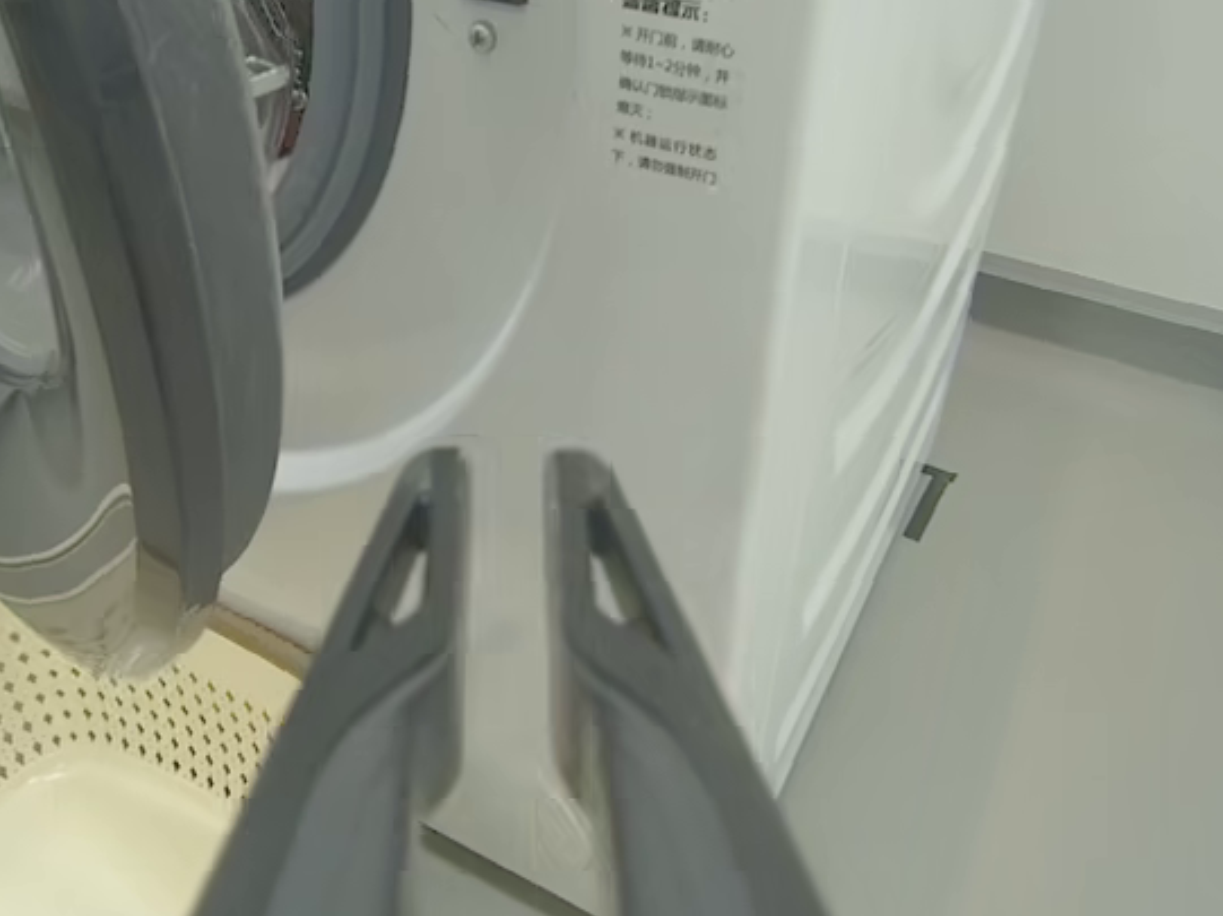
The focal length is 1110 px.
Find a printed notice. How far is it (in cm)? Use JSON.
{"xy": [672, 50], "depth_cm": 27.1}
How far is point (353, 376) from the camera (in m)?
0.409
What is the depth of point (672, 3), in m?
0.266
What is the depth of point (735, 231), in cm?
28.7
